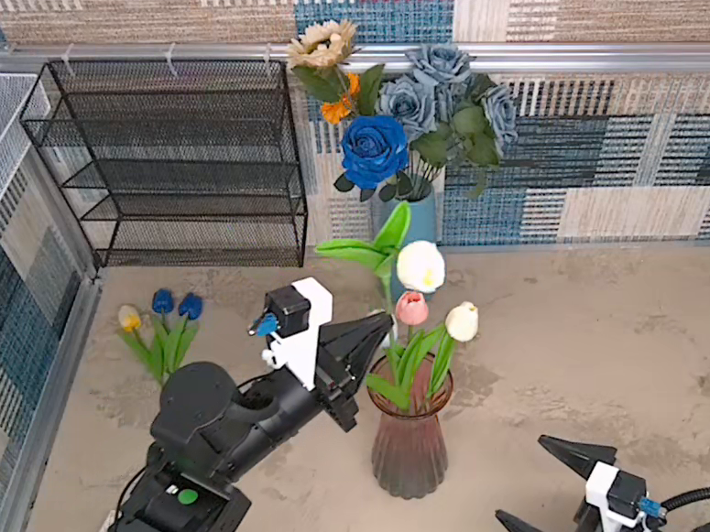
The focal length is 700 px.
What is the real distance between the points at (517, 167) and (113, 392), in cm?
73.6
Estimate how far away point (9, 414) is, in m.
1.018
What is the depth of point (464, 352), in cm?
109.8
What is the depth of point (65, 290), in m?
1.206
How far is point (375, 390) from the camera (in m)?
0.798
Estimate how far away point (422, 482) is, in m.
0.910
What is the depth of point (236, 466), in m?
0.589
